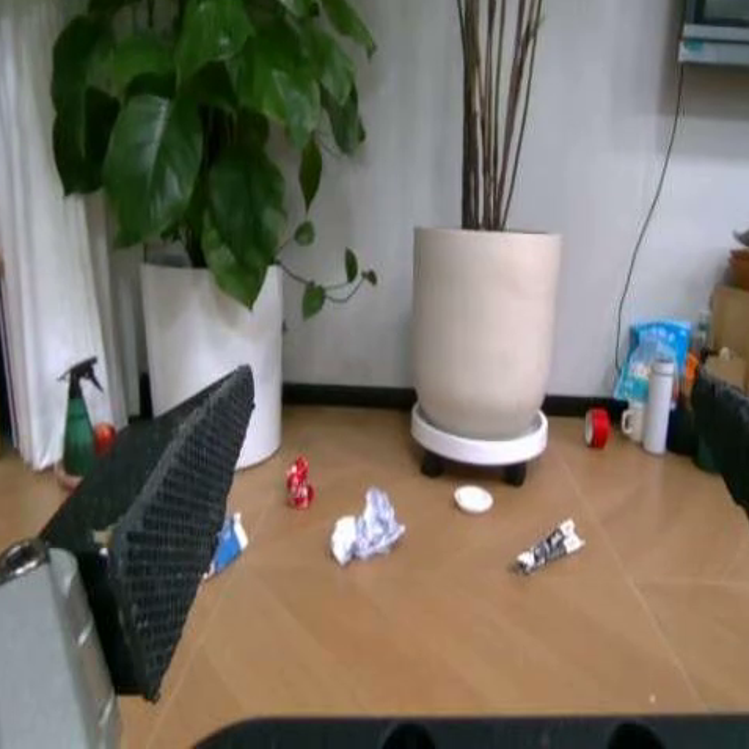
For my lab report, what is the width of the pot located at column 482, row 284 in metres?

Approximately 0.36 m

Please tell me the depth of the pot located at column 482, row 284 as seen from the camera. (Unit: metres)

Approximately 1.23 m

